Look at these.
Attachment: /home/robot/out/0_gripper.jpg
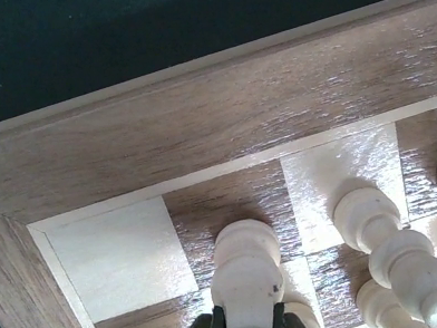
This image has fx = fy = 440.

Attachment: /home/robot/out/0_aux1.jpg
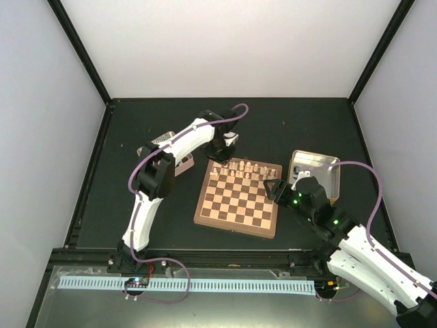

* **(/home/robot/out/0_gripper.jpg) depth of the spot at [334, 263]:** 0.120 metres
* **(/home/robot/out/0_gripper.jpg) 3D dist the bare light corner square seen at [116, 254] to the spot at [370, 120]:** 0.073 metres
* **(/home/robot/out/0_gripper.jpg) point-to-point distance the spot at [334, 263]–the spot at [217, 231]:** 0.035 metres
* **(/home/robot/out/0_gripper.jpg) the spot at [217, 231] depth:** 0.114 metres
